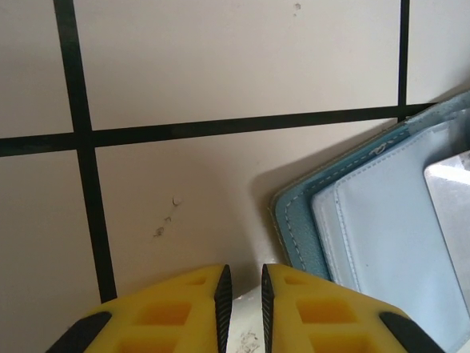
**Question:** Which would be the incorrect pick if the instruction was 'take the one on the right in this view', the grey card at (461, 181) or the wallet at (356, 222)?
**Answer:** the wallet

**Question:** If someone meant to list the wallet at (356, 222) and the grey card at (461, 181) from right to left but mistakenly went left to right, which would they name first, the wallet at (356, 222) or the grey card at (461, 181)?
**Answer:** the wallet

